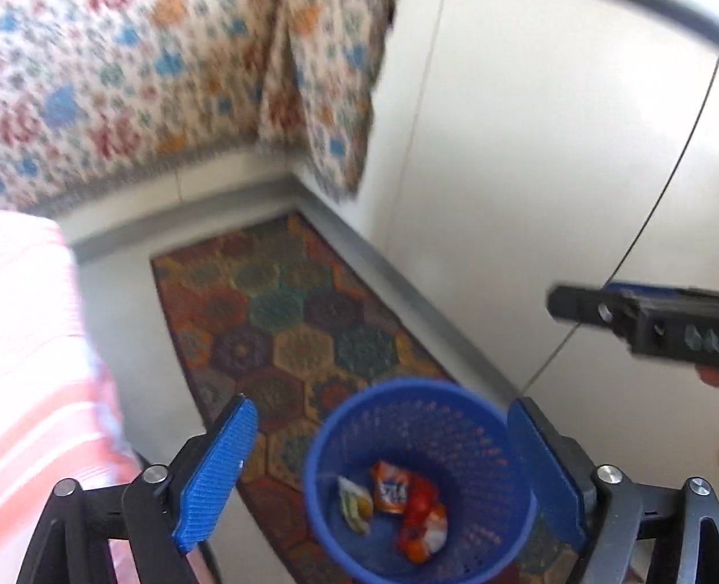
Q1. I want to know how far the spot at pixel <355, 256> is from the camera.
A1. About 36.9 inches from the camera.

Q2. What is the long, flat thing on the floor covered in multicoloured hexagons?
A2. A patterned rug

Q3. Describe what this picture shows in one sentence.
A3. A gripper with blue pads is held over a blue plastic basket with a few colourful packets inside, standing on a patterned rug beside white panels and a floral curtain.

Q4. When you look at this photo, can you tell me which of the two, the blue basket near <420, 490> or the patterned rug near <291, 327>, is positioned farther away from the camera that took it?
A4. The patterned rug is farther.

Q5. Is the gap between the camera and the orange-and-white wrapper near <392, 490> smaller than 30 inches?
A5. yes

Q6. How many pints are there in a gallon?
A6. 8 pints

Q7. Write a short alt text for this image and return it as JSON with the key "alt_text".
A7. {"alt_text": "Gripper above a blue basket holding colourful packets, on a rug with a hexagon pattern"}

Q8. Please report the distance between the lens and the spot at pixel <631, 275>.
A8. Roughly 13.7 inches.

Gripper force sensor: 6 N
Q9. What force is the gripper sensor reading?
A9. 6 N

